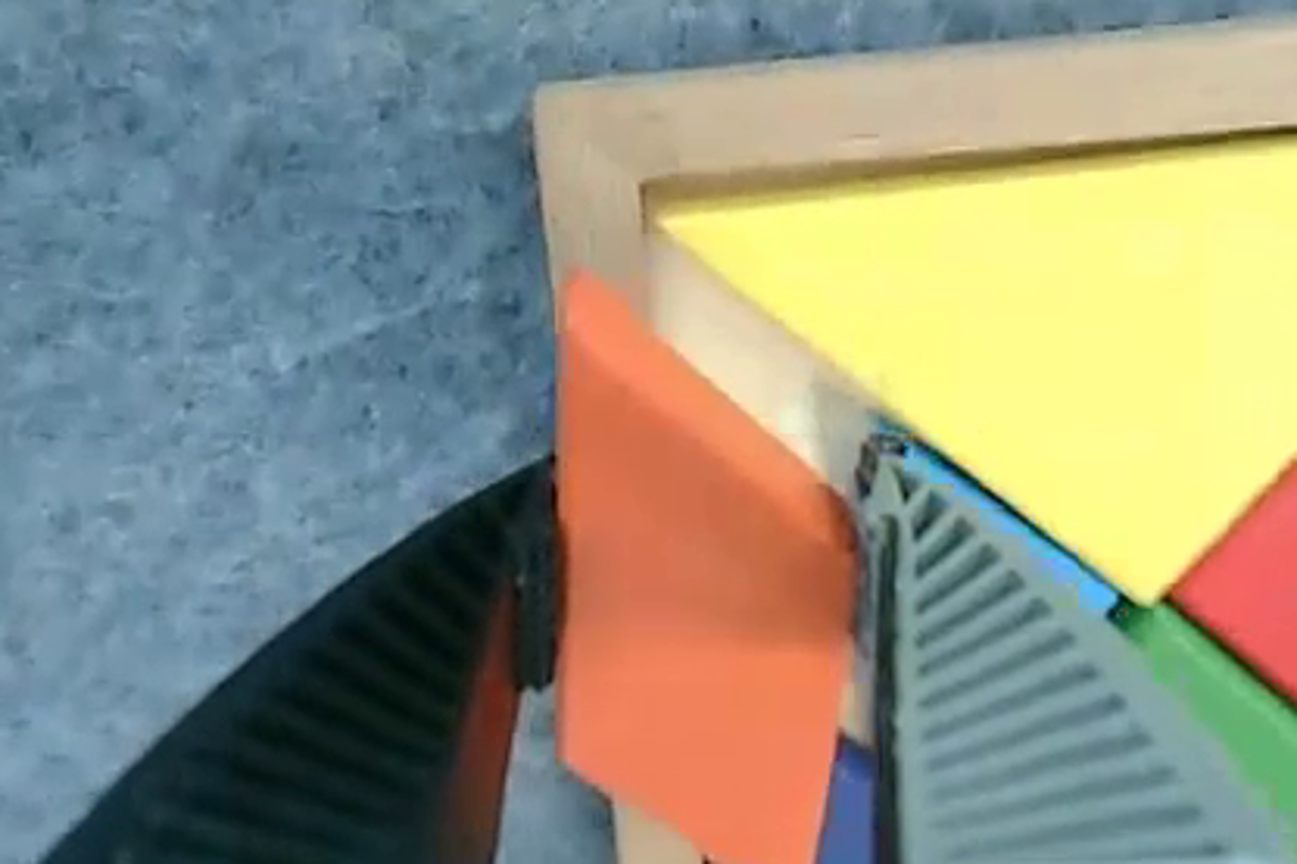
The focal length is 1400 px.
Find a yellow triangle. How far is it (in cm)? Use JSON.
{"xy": [1120, 332], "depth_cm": 14.5}
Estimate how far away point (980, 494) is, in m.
0.151
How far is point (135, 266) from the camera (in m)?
0.153
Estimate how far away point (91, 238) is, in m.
0.152
